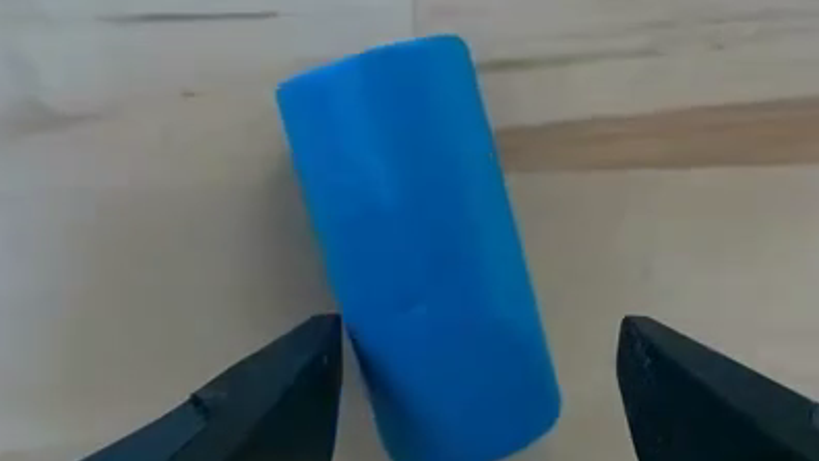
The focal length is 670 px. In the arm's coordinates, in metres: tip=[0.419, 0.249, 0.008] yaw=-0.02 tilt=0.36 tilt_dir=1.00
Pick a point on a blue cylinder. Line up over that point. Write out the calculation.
Blue cylinder: pixel (416, 249)
Where the gripper would land: (492, 350)
Offset right in the picture ≈ -0.014 m
Offset up in the picture ≈ 0.018 m
Picture right, in the arm's axes = (cos(yaw), sin(yaw)) = (cos(-0.02), sin(-0.02)) = (1.000, -0.020)
Picture up, in the arm's axes = (-sin(yaw), cos(yaw)) = (0.020, 1.000)
Move = offset right × picture right + offset up × picture up = -0.014 × (1.000, -0.020) + 0.018 × (0.020, 1.000) = (-0.014, 0.018) m
Target = tip + move = (0.419, 0.249) + (-0.014, 0.018) = (0.405, 0.267) m
Distance to move = √((-0.014)² + 0.018²) = 0.023 m
Lined up already (within 0.02 m)? 0.023 ≥ 0.02, so no
